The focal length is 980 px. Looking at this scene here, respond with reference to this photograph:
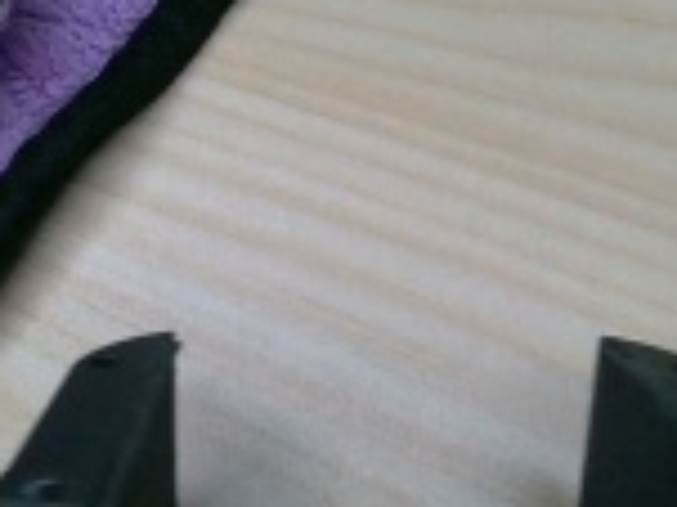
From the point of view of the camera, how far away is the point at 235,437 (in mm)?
113

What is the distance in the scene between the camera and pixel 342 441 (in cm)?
11.3

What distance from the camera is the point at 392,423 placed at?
0.115 metres

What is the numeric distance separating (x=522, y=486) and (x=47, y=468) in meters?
0.060

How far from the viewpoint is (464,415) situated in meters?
0.116

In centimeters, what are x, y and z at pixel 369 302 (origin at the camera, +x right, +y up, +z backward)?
(0.4, -0.7, -12.6)

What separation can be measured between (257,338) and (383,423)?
0.76 inches

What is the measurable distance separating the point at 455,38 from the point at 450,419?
66mm

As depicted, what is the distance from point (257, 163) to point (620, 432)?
0.069 m

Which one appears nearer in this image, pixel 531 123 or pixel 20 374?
pixel 20 374

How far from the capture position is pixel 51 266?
12.7cm

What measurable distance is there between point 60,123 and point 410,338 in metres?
0.057

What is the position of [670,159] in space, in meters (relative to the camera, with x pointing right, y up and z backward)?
(0.047, 0.013, -0.143)

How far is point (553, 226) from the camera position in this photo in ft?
0.441

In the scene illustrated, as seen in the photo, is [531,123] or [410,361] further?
[531,123]

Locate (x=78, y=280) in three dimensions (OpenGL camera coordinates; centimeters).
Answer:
(-3.4, -0.4, -12.5)

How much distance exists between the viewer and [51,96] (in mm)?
138

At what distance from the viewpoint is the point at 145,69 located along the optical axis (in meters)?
0.145

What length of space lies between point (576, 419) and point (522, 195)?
0.035m

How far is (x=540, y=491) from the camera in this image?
0.111m
